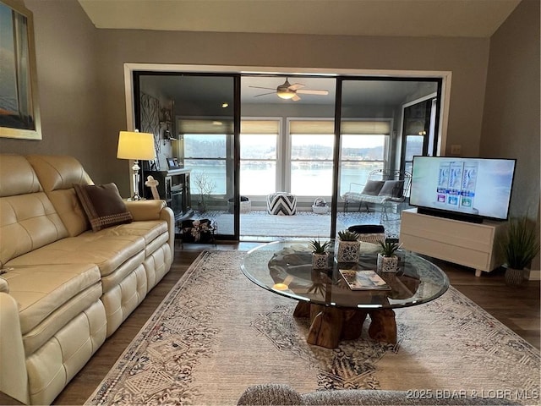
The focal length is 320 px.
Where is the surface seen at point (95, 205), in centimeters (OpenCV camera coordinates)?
(-145, 2, 269)

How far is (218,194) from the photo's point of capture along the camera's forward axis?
4.43 meters

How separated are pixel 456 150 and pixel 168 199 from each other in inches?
147

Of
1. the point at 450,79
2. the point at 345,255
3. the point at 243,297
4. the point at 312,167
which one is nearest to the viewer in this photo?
the point at 345,255

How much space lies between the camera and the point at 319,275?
2018mm

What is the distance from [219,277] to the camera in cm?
305

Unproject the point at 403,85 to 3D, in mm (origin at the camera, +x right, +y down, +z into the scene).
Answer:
(1712, -1516, 4172)

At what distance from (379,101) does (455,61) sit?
3.13 feet

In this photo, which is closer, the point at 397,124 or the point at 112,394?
the point at 112,394

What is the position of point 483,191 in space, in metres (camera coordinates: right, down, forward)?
(2.12, -0.11, 3.24)

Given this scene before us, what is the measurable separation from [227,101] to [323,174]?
3807 mm

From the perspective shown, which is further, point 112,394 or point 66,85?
point 66,85

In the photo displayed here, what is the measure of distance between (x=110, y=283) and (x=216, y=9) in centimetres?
309

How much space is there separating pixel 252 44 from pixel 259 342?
3346 millimetres

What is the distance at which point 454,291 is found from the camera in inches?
112

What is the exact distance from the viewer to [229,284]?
9.49ft

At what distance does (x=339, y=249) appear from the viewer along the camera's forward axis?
7.38 feet

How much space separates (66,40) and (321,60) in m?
2.78

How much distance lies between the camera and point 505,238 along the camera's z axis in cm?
323

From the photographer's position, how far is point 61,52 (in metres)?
3.24

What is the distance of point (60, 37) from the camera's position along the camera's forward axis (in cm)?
322

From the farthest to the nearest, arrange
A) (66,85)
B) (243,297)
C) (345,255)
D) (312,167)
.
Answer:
(312,167) → (66,85) → (243,297) → (345,255)
